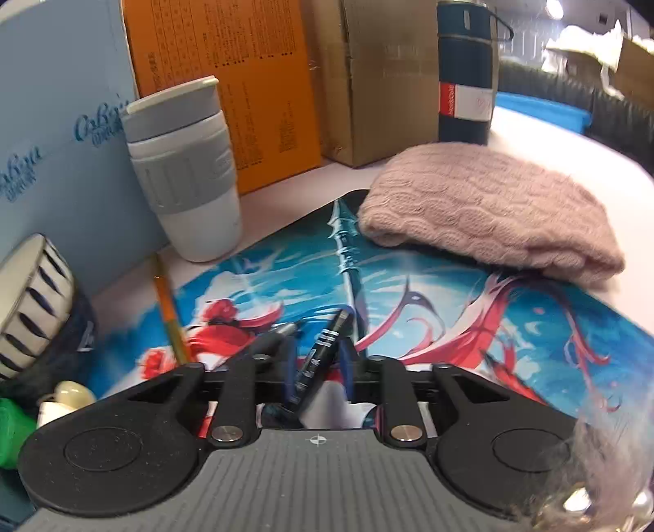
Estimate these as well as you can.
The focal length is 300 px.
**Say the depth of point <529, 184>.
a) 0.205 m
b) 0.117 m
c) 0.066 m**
a

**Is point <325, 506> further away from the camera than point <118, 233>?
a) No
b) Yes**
a

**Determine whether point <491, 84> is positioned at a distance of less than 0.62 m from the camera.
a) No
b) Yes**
b

